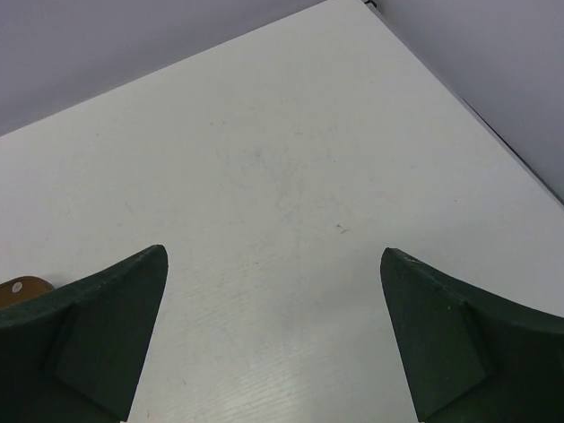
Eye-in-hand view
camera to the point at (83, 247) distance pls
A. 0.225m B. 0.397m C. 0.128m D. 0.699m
B. 0.397m
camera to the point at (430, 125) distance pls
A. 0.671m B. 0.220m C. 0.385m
C. 0.385m
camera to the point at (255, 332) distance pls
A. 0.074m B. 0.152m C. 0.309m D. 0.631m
C. 0.309m
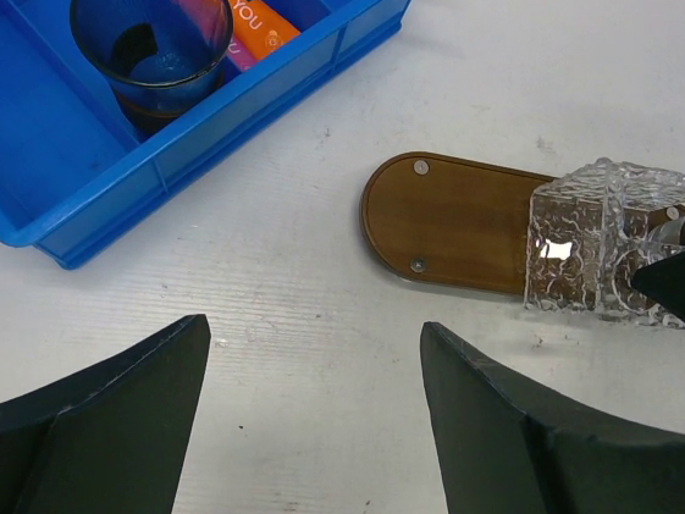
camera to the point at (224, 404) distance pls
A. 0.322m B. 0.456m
A. 0.322m
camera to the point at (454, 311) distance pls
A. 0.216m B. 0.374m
B. 0.374m
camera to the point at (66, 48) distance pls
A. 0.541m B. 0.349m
B. 0.349m
